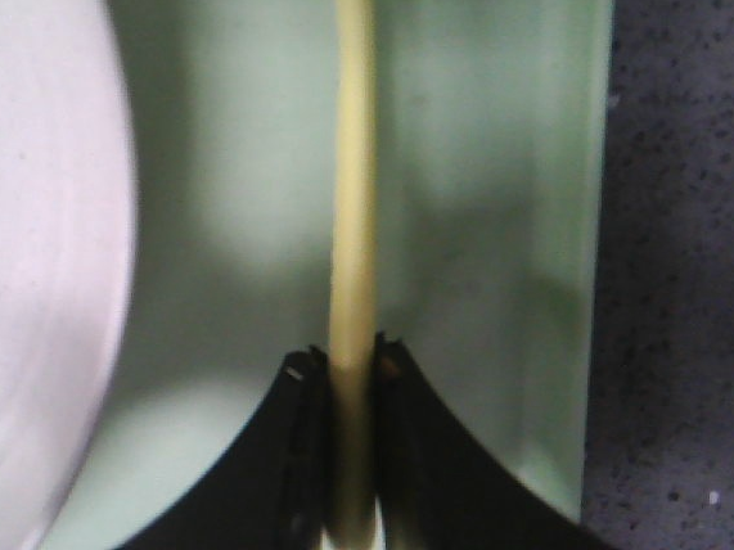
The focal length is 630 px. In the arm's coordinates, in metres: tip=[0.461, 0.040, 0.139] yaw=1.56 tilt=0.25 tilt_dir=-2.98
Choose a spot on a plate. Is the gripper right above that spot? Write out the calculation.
Plate: at (30, 158)
Spot straight below the gripper: (352, 400)
Gap right in the picture ≈ -0.061 m
Gap up in the picture ≈ 0.045 m
Picture right, in the arm's axes = (cos(yaw), sin(yaw)) = (cos(1.56), sin(1.56)) = (0.011, 1.000)
Picture up, in the arm's axes = (-sin(yaw), cos(yaw)) = (-1.000, 0.011)
Move = gap right × picture right + gap up × picture up = -0.061 × (0.011, 1.000) + 0.045 × (-1.000, 0.011) = (-0.046, -0.061) m
Goal = tip + move = (0.461, 0.040) + (-0.046, -0.061) = (0.415, -0.021) m
Distance to move = √((-0.046)² + (-0.061)²) = 0.076 m
Lined up (within 0.02 m)? 0.076 ≥ 0.02, so no
